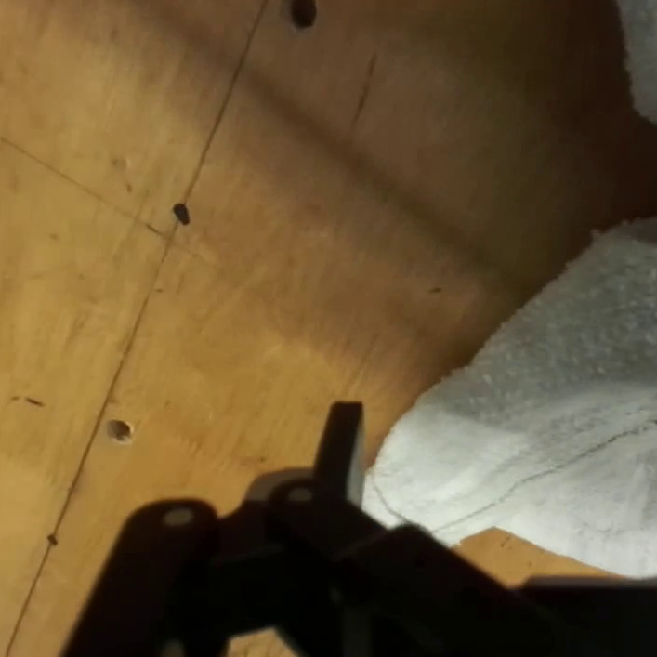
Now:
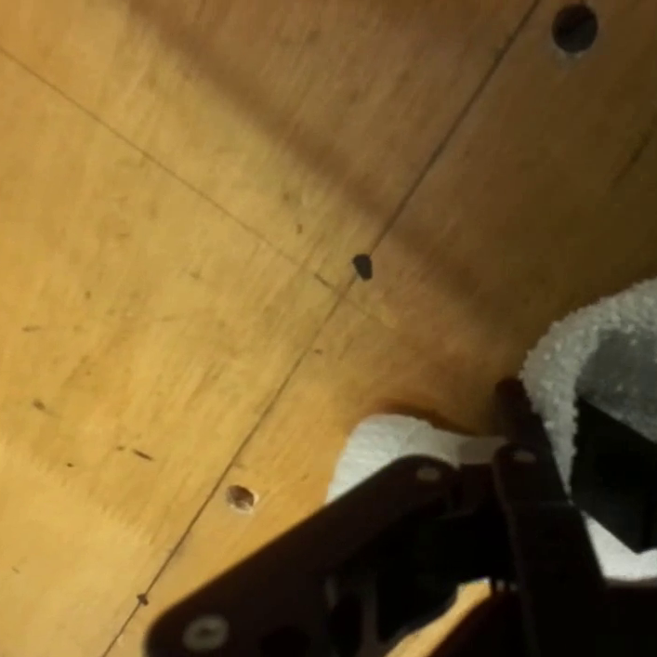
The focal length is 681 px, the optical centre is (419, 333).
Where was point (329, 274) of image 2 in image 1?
[157, 223]
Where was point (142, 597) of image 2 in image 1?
[52, 538]
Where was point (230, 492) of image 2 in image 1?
[110, 427]
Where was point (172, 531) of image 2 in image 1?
[68, 469]
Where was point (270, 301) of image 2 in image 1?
[116, 251]
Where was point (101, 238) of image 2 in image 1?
out of view
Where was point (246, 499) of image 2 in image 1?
[124, 431]
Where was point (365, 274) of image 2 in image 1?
[184, 220]
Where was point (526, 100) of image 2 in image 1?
[276, 67]
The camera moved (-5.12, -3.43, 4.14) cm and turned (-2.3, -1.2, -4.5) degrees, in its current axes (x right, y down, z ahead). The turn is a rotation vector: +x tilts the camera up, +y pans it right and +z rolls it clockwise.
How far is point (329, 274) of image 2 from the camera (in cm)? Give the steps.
Same point in image 1: (157, 223)
Lens distortion: small
Without the rotation = (157, 223) rotated by (2.3, 1.2, 4.5) degrees = (182, 176)
Parallax in x = 182 - 329 = -147 px
Pixels from centre = 182 - 419 = -237 px
Depth = (focal length * move right - pixels from centre * move ahead) / parallax = (681 * (-5.12) - (-237) * 4.14) / (-147) = (-3486.72 - (-981.18)) / (-147) = -2505.54 / (-147) = 17.0 cm
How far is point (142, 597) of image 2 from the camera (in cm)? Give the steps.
Same point in image 1: (52, 538)
Lens distortion: small
Without the rotation = (52, 538) rotated by (2.3, 1.2, 4.5) degrees = (60, 478)
Parallax in y = 478 - 597 = -119 px
Pixels from centre = 478 - 333 = 145 px
Depth = (focal length * move down - pixels from centre * move ahead) / parallax = (681 * (-3.43) - 145 * 4.14) / (-119) = (-2335.83 - 600.3) / (-119) = -2936.13 / (-119) = 24.7 cm
